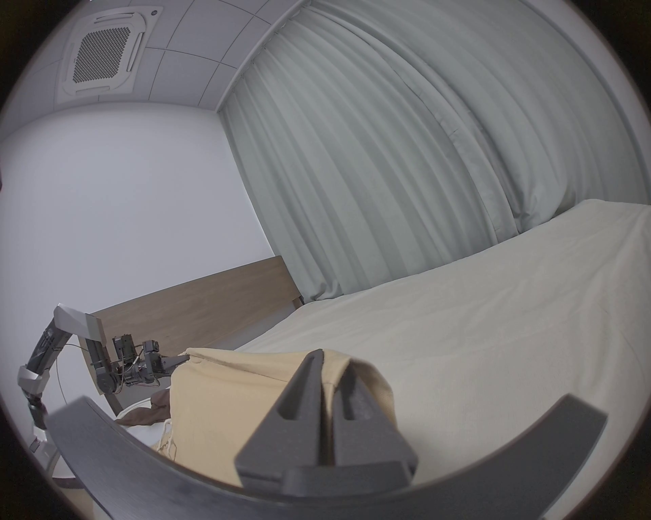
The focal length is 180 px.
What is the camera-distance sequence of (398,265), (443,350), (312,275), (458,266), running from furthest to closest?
(312,275) → (398,265) → (458,266) → (443,350)

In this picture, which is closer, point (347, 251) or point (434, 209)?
point (434, 209)

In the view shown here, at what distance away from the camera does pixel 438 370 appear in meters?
0.236

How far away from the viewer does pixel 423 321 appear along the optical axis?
417 mm

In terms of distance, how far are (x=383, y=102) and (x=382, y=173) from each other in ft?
1.398

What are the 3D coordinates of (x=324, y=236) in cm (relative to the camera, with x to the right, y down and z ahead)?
(-0.4, -16.3, 121.5)

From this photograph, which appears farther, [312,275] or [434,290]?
[312,275]

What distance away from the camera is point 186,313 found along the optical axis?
82.0 centimetres

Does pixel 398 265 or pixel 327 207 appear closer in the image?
pixel 398 265

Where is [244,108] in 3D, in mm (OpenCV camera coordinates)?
(-799, -1515, 1309)

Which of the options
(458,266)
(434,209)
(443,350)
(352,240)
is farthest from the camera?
(352,240)

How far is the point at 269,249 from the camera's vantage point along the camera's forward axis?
5.025ft

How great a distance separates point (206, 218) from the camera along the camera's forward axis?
3.910 ft

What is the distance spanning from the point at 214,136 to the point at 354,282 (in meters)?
2.044

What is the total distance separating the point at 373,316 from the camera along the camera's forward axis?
2.030 feet

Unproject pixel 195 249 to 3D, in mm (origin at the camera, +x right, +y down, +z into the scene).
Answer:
(-909, -77, 1060)

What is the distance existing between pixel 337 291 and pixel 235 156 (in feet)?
5.376

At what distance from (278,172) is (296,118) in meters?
0.439

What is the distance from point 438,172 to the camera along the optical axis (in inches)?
28.66

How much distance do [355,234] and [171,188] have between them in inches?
56.20

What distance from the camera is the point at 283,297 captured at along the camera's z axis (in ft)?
4.411

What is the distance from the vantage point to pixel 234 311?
3.394ft

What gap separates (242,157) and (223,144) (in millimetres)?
404
